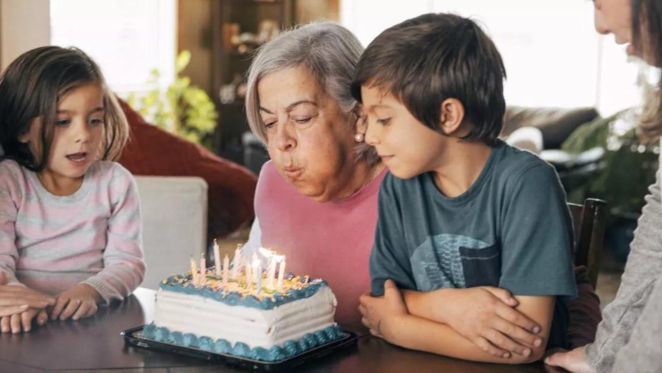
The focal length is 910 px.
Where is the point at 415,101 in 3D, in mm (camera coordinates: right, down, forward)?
(129, -130, 1397)

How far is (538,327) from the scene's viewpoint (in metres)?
1.36

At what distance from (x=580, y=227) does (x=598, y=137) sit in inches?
165

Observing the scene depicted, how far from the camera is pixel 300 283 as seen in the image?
1434 mm

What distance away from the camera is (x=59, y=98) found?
186 centimetres

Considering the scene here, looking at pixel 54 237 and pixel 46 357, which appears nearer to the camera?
pixel 46 357

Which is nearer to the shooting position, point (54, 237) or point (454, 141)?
point (454, 141)

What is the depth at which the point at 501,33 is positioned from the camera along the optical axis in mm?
8195

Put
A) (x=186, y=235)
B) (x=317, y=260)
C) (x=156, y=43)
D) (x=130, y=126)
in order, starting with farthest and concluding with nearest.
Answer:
(x=156, y=43)
(x=130, y=126)
(x=186, y=235)
(x=317, y=260)

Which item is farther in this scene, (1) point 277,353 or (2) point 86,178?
(2) point 86,178

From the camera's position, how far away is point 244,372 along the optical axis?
50.4 inches

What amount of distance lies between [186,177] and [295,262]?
147 centimetres

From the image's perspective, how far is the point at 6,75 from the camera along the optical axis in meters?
1.92

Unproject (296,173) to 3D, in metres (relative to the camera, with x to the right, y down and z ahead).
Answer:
(-0.07, -0.03, 1.74)

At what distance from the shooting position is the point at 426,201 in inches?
59.7

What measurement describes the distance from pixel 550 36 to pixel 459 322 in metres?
6.90

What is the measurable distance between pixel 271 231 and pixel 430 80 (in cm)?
70

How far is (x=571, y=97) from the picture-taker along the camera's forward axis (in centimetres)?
786

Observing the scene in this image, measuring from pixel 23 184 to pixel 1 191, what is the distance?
5 cm

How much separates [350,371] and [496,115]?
1.51 feet

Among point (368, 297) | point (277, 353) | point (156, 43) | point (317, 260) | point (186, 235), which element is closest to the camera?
point (277, 353)

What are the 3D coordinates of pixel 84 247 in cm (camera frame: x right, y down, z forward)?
(-52, 13, 192)

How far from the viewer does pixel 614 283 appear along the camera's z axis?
534 cm
